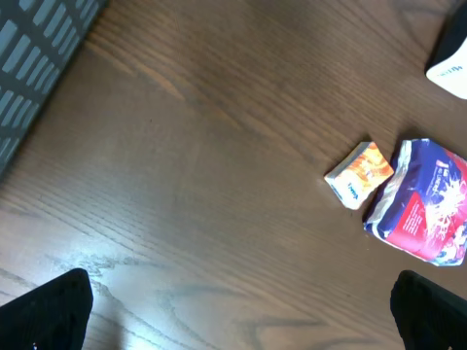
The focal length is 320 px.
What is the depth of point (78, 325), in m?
0.090
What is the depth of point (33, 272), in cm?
33.5
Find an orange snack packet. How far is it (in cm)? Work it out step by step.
Pixel: (364, 170)
Edge pixels: (338, 195), (381, 155)
Apparent size = sqrt((381 - 338)^2 + (195 - 155)^2) = 59 px
Physical size ≈ 7.3 cm
Depth = focal length * physical size / apparent size = 320 * 7.3 / 59 = 39.6 cm
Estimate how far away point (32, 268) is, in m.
0.334
